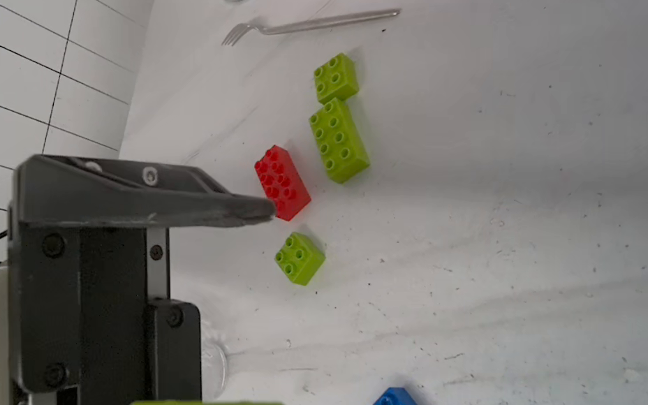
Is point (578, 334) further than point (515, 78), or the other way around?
point (515, 78)

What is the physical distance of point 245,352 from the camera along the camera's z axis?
1.479 ft

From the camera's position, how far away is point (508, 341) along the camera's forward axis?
0.330 m

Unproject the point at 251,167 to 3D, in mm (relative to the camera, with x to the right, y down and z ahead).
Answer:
(-82, -35, 509)

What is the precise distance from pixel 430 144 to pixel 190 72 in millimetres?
374

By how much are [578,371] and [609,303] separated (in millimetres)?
39

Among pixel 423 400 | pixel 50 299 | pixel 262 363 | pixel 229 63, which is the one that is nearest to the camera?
pixel 50 299

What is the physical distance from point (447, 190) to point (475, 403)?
0.138m

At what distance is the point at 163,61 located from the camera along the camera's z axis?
68.6 centimetres

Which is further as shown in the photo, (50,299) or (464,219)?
(464,219)

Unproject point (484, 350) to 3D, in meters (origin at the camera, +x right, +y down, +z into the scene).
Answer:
(0.098, 0.090, 0.336)

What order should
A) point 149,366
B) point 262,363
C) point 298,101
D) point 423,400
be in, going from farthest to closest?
point 298,101, point 262,363, point 423,400, point 149,366

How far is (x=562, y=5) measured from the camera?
366mm

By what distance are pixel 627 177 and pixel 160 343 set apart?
0.921 ft

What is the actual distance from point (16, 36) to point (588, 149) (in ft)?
2.302

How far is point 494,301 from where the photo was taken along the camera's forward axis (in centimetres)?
34.0

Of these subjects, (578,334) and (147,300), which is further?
(578,334)

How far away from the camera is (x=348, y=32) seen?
47.4 cm

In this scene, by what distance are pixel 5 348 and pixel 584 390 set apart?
0.302 m

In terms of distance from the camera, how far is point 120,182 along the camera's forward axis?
0.139 meters

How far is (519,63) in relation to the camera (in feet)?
1.217

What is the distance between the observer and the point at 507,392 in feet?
1.060

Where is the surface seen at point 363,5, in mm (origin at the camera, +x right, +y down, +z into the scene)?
(31, -172, 471)
